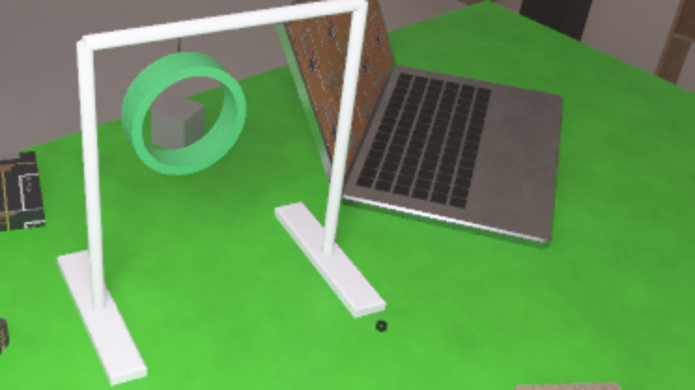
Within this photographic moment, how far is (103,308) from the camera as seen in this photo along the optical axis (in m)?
0.761

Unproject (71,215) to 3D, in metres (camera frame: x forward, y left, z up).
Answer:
(0.881, 0.269, -0.020)

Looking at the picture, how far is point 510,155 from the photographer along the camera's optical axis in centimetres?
104.2

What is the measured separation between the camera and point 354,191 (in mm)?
951

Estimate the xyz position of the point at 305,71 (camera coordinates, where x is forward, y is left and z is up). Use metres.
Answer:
(0.890, 0.041, 0.117)

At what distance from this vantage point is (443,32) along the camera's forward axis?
1.315 metres

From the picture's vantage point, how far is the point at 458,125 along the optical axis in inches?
42.57

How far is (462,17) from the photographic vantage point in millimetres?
1363

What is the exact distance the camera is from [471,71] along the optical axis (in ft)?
4.020

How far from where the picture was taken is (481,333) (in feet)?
2.685

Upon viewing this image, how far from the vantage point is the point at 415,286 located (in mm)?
859
